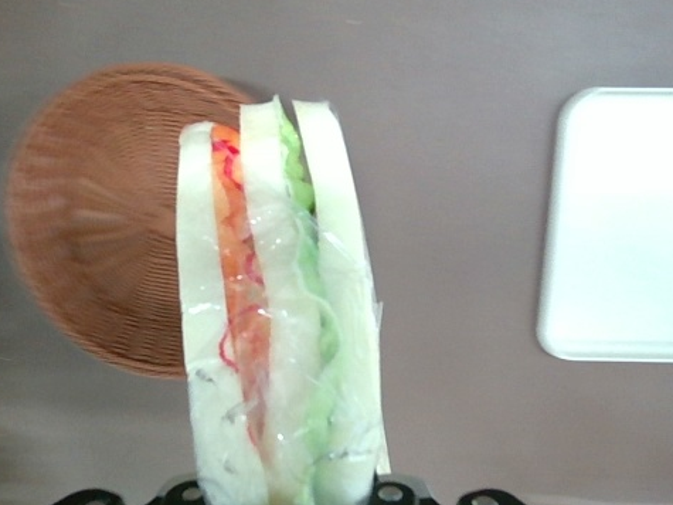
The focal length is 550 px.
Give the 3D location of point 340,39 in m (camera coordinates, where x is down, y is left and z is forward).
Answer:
(-0.194, -0.004, 0.507)

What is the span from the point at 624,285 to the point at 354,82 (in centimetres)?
32.9

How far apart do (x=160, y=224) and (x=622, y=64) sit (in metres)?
0.46

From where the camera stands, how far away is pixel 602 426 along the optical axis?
1.896 ft

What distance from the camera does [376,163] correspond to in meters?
0.53

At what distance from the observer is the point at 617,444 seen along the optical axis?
1.910 ft

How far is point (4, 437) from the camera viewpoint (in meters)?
0.64

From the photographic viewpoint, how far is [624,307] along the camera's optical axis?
542mm

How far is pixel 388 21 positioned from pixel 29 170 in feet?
1.17

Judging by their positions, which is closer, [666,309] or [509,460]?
[666,309]

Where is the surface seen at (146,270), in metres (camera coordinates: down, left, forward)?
(0.018, 0.193, 0.562)

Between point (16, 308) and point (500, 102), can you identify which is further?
point (16, 308)

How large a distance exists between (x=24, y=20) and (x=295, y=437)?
1.839ft

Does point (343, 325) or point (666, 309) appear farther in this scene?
point (666, 309)

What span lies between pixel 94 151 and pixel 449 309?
0.38 meters

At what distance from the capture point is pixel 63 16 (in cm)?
52.1

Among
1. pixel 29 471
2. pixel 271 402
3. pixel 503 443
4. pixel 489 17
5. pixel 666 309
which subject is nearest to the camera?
pixel 271 402

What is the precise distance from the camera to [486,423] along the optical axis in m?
0.59

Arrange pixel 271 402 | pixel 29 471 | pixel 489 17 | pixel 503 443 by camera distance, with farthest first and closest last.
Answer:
1. pixel 29 471
2. pixel 503 443
3. pixel 489 17
4. pixel 271 402

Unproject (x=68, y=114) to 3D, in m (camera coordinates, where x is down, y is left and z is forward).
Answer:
(-0.124, 0.242, 0.502)

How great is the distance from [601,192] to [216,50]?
38.6cm

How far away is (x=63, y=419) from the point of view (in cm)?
62.8

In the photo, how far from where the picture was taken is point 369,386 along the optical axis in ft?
0.40
